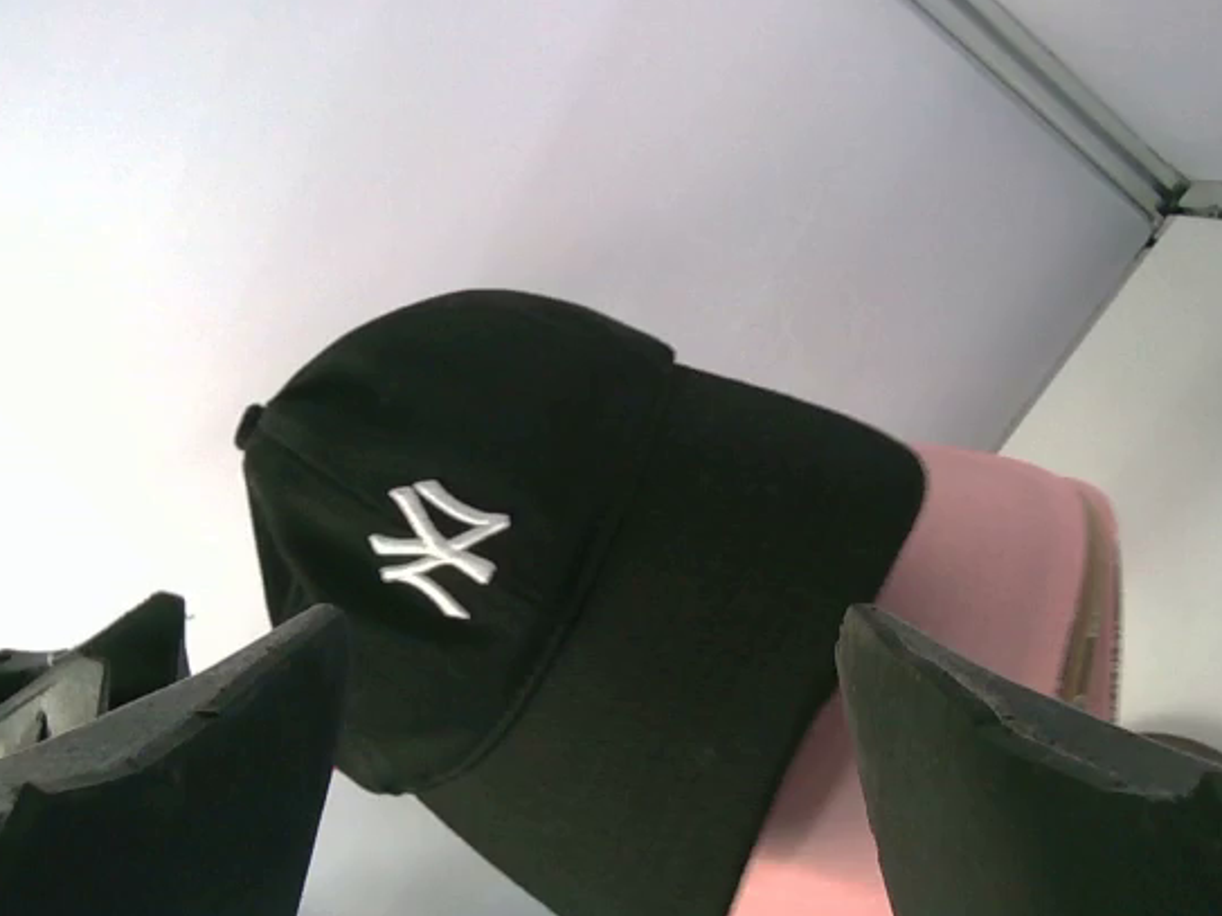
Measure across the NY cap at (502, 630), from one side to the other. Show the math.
True size ≈ 15.9 cm
Edges: (423, 799), (642, 334)
Size in the image = √((642 − 423)² + (799 − 334)²) = 514 px
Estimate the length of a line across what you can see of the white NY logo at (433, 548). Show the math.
True size ≈ 2.5 cm
Edges: (416, 585), (457, 500)
Size in the image = √((457 − 416)² + (585 − 500)²) = 94 px
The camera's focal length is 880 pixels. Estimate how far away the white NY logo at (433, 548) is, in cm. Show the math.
Depth = focal length × true size ÷ size in the image = 880 × 2.5 ÷ 94 = 23.4 cm
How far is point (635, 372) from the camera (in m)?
0.263
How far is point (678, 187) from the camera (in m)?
0.668
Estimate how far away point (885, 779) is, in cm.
12.6
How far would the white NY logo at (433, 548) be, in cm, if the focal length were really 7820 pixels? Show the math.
Depth = focal length × true size ÷ size in the image = 7820 × 2.5 ÷ 94 = 208.0 cm
